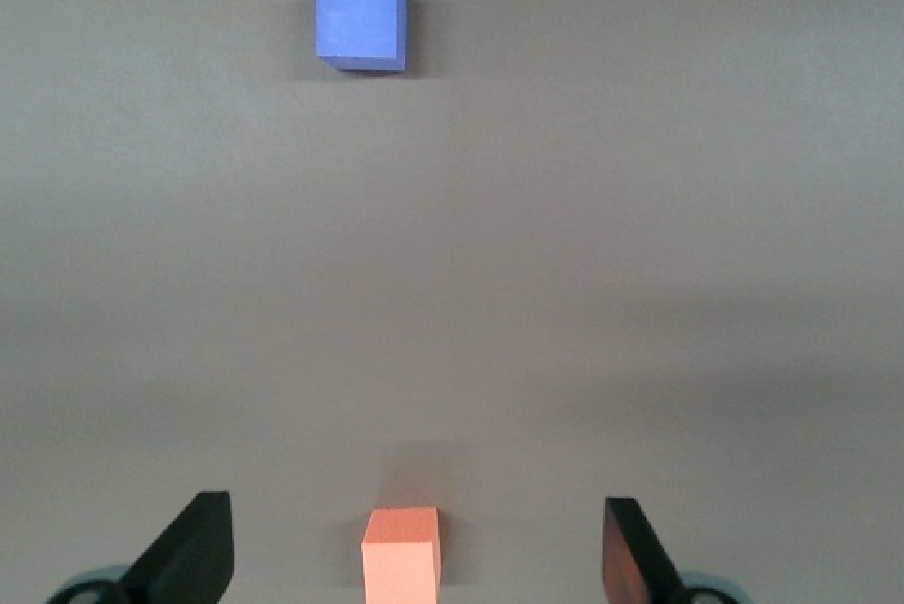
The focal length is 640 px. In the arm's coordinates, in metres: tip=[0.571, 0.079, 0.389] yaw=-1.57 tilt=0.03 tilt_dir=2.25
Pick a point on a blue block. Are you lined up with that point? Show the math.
Blue block: pixel (360, 5)
Spot straight below the gripper: (460, 284)
Offset right in the picture ≈ -0.068 m
Offset up in the picture ≈ 0.214 m
Picture right, in the arm's axes = (cos(yaw), sin(yaw)) = (cos(-1.57), sin(-1.57)) = (0.001, -1.000)
Picture up, in the arm's axes = (-sin(yaw), cos(yaw)) = (1.000, 0.001)
Move = offset right × picture right + offset up × picture up = -0.068 × (0.001, -1.000) + 0.214 × (1.000, 0.001) = (0.214, 0.068) m
New position = tip + move = (0.571, 0.079) + (0.214, 0.068) = (0.785, 0.147) m
Length of the move = √(0.214² + 0.068²) = 0.225 m
Lined up (within 0.02 m)? 0.225 ≥ 0.02, so no
